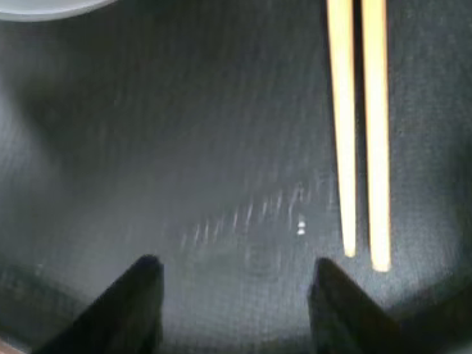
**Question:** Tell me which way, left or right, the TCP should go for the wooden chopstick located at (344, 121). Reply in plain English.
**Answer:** Confirmed: right.

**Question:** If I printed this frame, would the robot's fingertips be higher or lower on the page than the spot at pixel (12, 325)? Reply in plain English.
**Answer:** In the frame, the robot's fingertips appear higher than the spot at pixel (12, 325).

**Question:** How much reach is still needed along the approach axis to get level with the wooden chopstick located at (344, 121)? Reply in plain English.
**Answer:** 2.4in or so.

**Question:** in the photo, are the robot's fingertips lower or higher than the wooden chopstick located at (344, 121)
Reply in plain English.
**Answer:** In the photo, the robot's fingertips appear lower than the wooden chopstick located at (344, 121).

